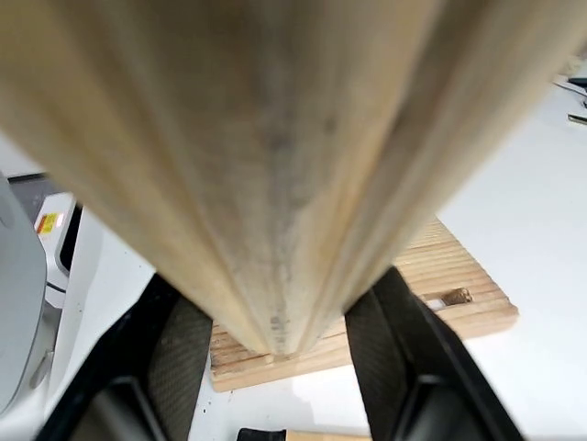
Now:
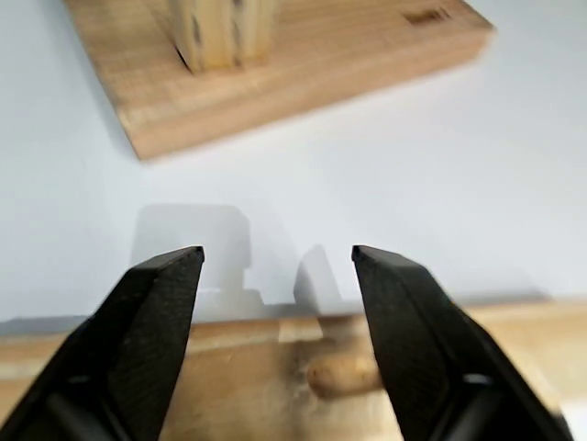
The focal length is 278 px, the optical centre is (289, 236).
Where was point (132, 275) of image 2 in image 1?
on the gripper
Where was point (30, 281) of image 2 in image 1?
out of view
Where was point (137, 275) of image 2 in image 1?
on the gripper
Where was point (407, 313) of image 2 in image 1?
on the gripper
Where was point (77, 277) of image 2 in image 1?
out of view
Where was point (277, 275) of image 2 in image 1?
out of view
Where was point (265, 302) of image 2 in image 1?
out of view
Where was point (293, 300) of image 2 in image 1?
out of view
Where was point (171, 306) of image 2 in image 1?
on the gripper
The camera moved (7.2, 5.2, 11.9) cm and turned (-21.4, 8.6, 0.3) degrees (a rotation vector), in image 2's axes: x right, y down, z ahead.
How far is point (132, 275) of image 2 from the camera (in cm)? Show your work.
In image 1: it moves with the camera, so can't triangulate
Estimated depth ≈ 7.0 cm
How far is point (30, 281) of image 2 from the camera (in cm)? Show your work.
In image 1: out of view, so can't triangulate
Estimated depth ≈ 11.2 cm
